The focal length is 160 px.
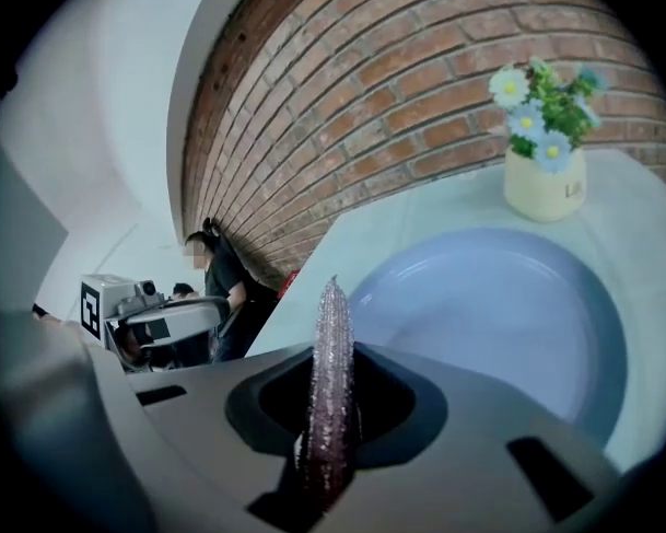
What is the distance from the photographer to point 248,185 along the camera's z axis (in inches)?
24.10

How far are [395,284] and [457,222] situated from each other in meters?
0.140

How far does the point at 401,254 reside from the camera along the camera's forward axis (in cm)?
19.2

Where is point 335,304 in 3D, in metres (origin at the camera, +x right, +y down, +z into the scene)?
(0.001, 0.025, 0.105)

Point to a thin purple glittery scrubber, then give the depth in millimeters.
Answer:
(334,327), 93 millimeters

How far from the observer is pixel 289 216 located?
65.3cm

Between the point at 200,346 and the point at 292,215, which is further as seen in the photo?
the point at 292,215

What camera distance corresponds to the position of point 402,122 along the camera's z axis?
265 millimetres

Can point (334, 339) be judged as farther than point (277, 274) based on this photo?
No

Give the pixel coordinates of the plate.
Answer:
[501, 316]

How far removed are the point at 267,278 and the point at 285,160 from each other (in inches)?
42.90

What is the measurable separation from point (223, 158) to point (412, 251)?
0.785 m

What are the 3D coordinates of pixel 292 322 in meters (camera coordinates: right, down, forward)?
(-0.072, 0.099, 0.281)

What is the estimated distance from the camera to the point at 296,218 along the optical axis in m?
0.644

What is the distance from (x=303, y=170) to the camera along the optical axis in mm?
463

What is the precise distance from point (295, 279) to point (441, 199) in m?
0.352

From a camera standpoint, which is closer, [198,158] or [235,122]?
[235,122]

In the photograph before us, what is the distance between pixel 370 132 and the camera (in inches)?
12.28

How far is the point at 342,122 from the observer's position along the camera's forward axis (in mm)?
315
